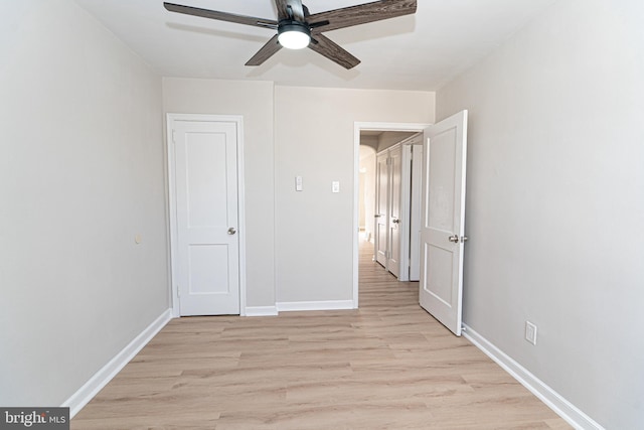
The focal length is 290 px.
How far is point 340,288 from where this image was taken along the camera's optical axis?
3391 mm

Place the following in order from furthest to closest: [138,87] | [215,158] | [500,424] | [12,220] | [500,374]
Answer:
[215,158] → [138,87] → [500,374] → [500,424] → [12,220]

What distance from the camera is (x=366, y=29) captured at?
2098 millimetres

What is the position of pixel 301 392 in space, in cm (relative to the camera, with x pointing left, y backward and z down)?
(14, -197, 119)

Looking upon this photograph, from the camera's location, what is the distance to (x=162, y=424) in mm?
1690

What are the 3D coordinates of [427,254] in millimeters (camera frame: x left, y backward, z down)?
(-1150, -3217, 429)

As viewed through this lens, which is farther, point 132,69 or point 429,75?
point 429,75

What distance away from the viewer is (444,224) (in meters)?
2.85

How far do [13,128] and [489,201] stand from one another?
3.06 m

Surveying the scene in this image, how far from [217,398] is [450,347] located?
6.20 feet

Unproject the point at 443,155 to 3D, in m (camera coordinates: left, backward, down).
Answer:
(-1.18, -2.85, -0.58)

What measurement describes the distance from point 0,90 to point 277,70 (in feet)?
6.31

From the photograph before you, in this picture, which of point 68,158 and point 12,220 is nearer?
point 12,220

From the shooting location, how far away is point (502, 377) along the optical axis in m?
2.13

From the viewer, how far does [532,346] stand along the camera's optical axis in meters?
2.00

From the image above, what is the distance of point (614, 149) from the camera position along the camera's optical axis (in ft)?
4.85

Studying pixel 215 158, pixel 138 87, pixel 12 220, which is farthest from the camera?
pixel 215 158

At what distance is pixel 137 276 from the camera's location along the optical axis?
2525 mm

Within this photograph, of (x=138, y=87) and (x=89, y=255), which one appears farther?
(x=138, y=87)

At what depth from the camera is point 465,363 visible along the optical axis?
2307 mm

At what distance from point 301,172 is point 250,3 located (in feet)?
5.51

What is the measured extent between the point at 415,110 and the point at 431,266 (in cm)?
177

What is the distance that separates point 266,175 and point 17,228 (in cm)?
196
